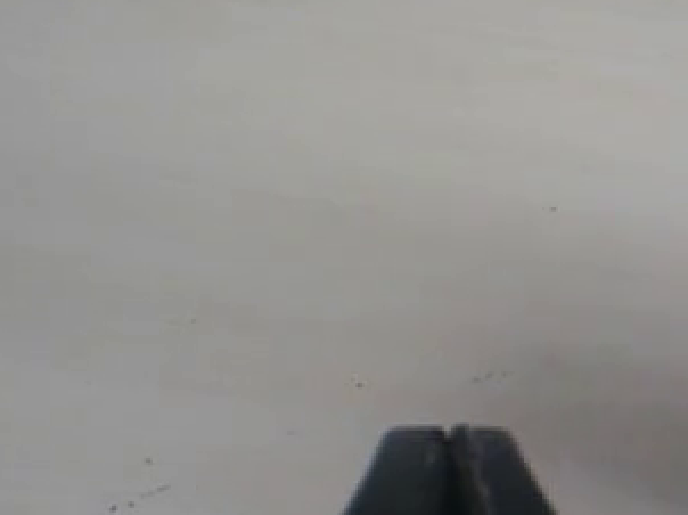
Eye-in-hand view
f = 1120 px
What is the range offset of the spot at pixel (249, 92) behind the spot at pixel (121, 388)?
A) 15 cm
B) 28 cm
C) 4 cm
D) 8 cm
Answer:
A)
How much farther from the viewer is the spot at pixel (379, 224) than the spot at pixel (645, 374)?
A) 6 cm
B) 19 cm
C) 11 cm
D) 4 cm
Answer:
A)
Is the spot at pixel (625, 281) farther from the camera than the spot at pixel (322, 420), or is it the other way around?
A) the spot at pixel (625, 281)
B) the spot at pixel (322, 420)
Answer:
A)
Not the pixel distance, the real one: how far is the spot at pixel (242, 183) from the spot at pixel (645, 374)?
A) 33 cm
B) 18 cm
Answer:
B)
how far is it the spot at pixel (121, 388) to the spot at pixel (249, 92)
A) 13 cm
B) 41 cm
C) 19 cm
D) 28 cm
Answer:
C)
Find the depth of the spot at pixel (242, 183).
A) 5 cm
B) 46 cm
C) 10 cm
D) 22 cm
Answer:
B)
